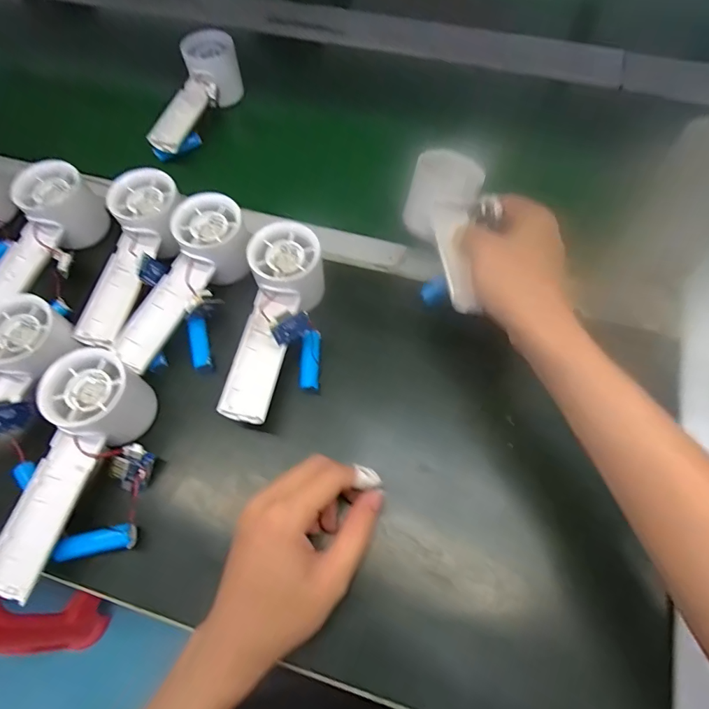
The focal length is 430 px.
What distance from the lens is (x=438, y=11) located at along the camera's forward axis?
2.668 feet

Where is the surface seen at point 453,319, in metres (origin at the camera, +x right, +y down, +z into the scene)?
(0.090, -0.031, 0.389)

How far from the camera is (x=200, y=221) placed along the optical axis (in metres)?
0.366

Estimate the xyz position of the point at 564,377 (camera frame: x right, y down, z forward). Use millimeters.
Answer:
(121, 14, 248)

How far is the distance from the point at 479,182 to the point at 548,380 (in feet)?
0.609

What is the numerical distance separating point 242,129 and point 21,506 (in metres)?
0.501

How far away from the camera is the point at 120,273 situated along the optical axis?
0.373m

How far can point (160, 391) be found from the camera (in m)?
0.344

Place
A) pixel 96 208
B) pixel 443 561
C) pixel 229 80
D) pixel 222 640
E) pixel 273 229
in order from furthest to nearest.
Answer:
pixel 229 80 > pixel 96 208 > pixel 273 229 > pixel 443 561 > pixel 222 640

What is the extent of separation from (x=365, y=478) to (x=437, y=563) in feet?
0.256

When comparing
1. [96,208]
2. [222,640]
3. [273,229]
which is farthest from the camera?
[96,208]

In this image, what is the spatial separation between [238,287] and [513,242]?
0.242m

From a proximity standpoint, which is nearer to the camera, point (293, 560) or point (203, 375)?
point (293, 560)

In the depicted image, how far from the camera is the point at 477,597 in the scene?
0.276 m

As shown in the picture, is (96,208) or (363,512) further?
(96,208)

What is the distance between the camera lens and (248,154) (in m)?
0.608

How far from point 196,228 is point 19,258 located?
0.164 meters

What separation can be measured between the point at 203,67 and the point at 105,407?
16.14 inches

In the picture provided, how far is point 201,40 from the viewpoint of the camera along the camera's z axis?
491 millimetres

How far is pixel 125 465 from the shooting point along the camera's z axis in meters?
0.305

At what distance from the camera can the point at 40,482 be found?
29.1cm

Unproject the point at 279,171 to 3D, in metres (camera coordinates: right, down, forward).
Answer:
(-0.115, -0.279, 0.655)
